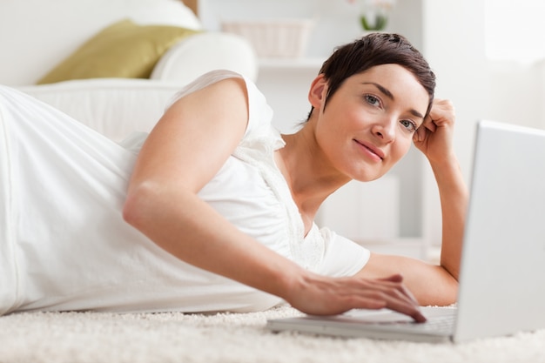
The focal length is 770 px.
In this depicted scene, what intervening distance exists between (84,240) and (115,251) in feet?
0.17

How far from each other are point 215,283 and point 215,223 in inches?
13.4

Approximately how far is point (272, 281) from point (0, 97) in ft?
2.03

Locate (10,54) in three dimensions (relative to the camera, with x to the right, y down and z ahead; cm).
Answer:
(-106, -51, 311)

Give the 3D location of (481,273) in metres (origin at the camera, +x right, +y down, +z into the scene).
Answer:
(0.23, 0.10, 0.85)

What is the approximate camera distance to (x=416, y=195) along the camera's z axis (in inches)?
170

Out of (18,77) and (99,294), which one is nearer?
(99,294)

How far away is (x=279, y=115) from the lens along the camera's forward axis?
4309 millimetres

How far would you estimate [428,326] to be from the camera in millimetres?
936

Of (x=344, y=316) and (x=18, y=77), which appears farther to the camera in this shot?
(x=18, y=77)

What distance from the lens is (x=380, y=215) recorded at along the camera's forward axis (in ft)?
12.8

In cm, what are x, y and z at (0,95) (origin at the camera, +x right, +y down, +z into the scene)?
(-46, -14, 129)

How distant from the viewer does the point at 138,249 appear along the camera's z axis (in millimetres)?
1272

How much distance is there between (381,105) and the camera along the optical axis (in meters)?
1.33

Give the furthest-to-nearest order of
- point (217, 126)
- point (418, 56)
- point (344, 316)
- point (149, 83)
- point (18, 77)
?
1. point (18, 77)
2. point (149, 83)
3. point (418, 56)
4. point (217, 126)
5. point (344, 316)

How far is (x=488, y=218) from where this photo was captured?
848 millimetres

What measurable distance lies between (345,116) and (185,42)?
1.41 metres

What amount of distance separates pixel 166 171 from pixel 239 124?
8.6 inches

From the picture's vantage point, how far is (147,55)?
266cm

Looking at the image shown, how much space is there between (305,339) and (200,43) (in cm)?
186

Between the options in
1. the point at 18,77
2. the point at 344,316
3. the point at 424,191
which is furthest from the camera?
the point at 424,191

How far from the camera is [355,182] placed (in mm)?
3900

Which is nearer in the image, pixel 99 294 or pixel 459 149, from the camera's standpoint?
pixel 99 294
